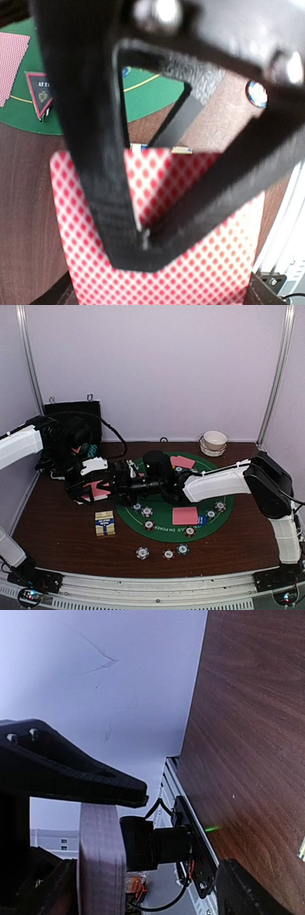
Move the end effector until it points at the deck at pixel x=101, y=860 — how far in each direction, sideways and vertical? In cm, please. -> Left 1.5 cm / up 2.4 cm
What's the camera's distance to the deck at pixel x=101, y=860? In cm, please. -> 7.1 cm
